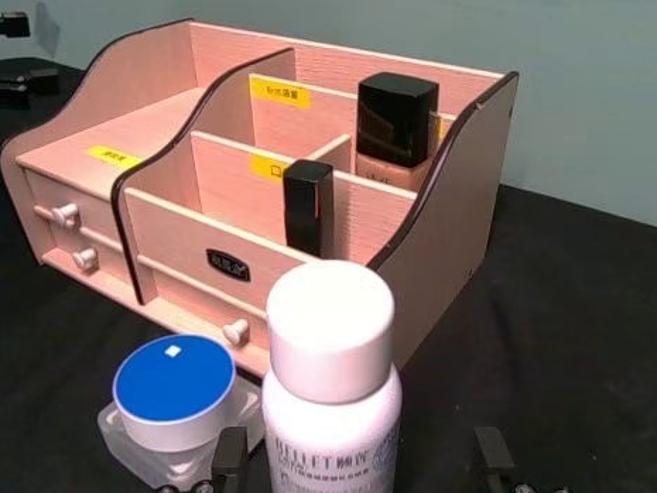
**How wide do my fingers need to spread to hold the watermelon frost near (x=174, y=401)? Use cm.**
~5.0 centimetres.

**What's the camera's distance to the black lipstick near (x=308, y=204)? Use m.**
~0.263 metres.

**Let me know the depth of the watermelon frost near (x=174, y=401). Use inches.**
~9.2 inches.

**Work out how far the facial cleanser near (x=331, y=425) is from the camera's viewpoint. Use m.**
~0.155 metres.

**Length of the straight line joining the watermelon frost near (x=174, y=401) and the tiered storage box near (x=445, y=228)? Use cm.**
~16.6 centimetres.

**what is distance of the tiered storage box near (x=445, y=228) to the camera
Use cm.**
~30.5 centimetres.

